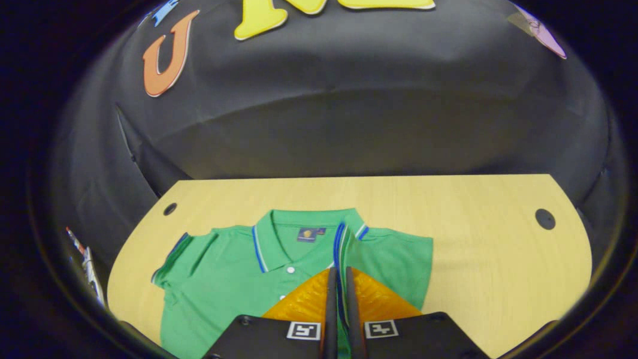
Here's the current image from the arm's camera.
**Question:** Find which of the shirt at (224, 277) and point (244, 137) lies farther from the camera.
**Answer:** point (244, 137)

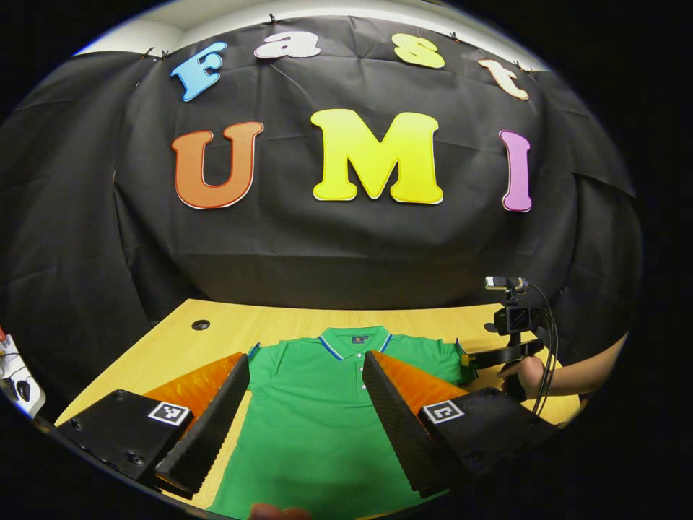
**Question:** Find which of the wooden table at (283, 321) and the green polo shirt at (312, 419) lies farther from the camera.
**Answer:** wooden table

